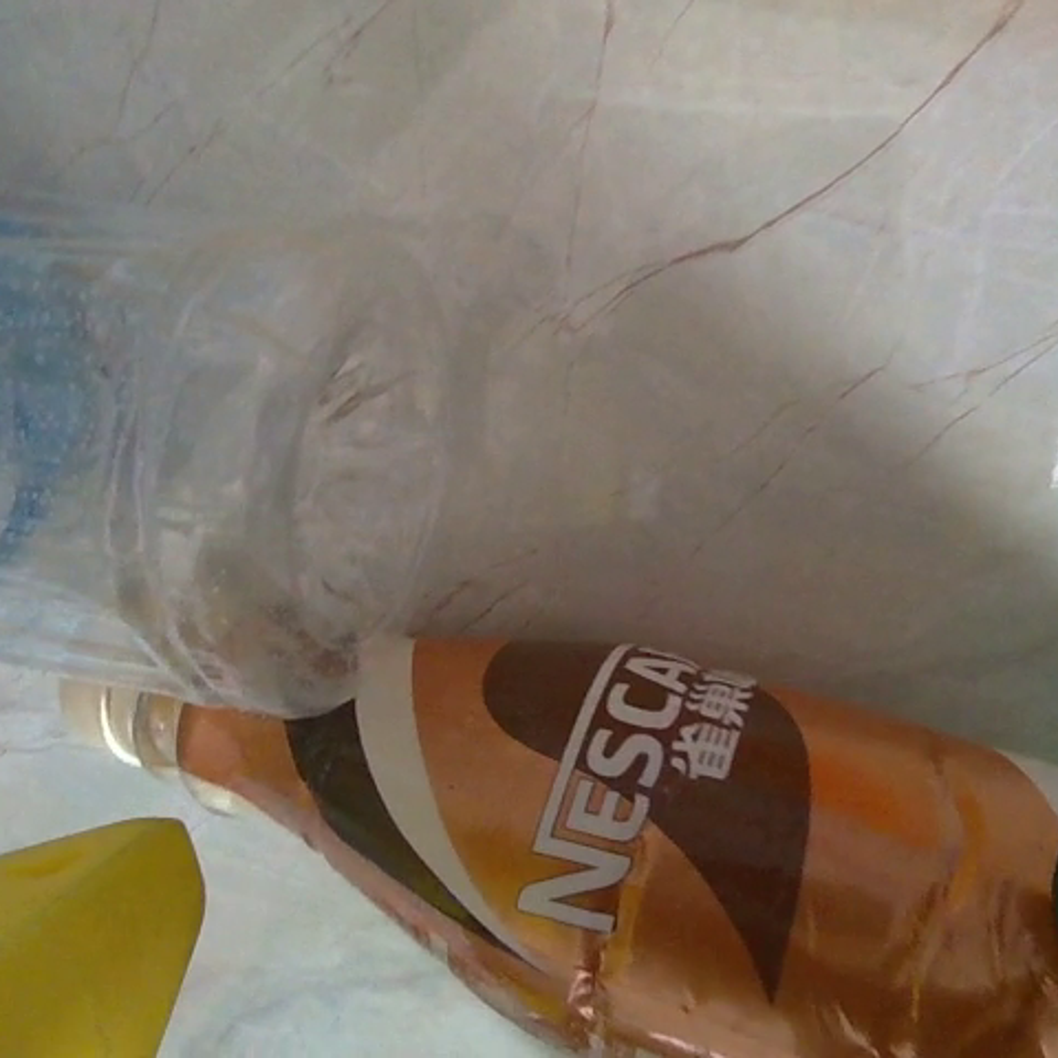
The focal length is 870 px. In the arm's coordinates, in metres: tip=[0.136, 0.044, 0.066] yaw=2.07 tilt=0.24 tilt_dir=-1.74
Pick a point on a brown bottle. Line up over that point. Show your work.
Brown bottle: at (646, 838)
Where the gripper would land: (643, 798)
Gap right in the picture: about 0.000 m
Gap up in the picture: about -0.004 m
Picture right, in the arm's axes = (cos(yaw), sin(yaw)) = (cos(2.07), sin(2.07)) = (-0.479, 0.878)
Picture up, in the arm's axes = (-sin(yaw), cos(yaw)) = (-0.878, -0.479)
Move = gap right * picture right + gap up * picture up = 0.000 * (-0.479, 0.878) + (-0.004) * (-0.878, -0.479) = (0.004, 0.002) m
Goal = tip + move = (0.136, 0.044) + (0.004, 0.002) = (0.140, 0.046) m
Distance to move = sqrt(0.004^2 + 0.002^2) = 0.004 m
Lined up before moving (within 0.02 m)? 0.004 < 0.02, so yes
